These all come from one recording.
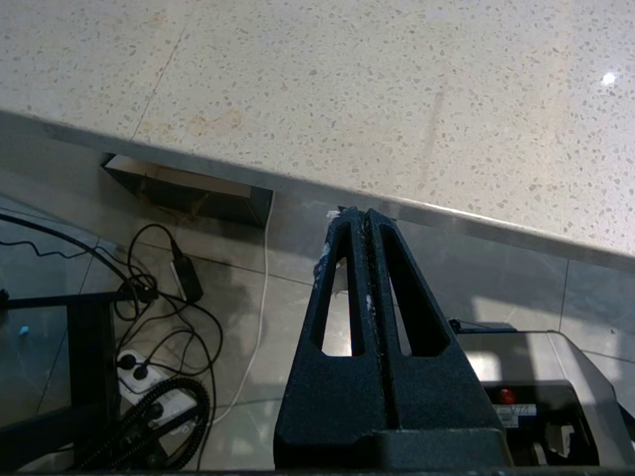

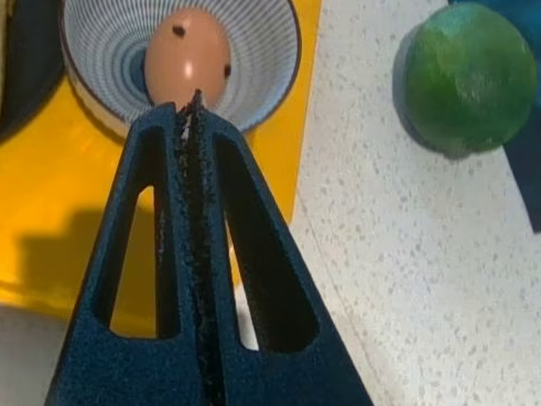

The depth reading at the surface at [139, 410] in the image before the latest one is 986 mm.
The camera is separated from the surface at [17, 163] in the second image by 336 mm.
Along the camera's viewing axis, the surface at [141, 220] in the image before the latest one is 1126 mm out.
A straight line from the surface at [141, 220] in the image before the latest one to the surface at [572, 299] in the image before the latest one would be 1110 mm long.
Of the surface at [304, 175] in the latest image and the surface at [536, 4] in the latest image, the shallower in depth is the surface at [304, 175] in the latest image.
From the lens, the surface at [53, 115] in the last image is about 348 mm away.
